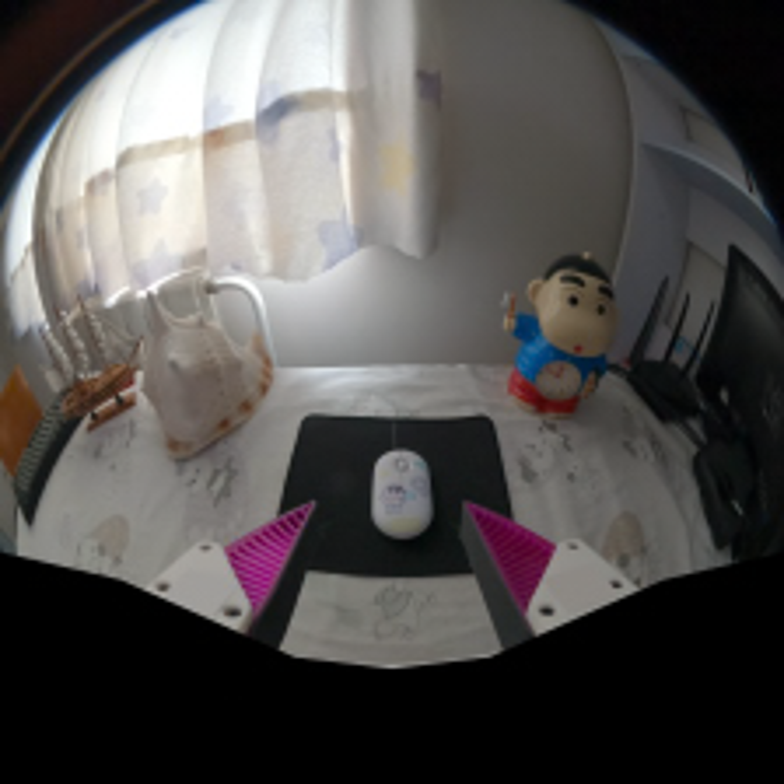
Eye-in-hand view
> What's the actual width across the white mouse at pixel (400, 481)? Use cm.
5.5 cm.
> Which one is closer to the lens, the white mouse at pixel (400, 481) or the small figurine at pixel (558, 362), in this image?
The white mouse.
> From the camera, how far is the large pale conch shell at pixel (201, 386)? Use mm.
309 mm.
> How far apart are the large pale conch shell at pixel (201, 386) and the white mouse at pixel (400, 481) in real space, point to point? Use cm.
25.2 cm.
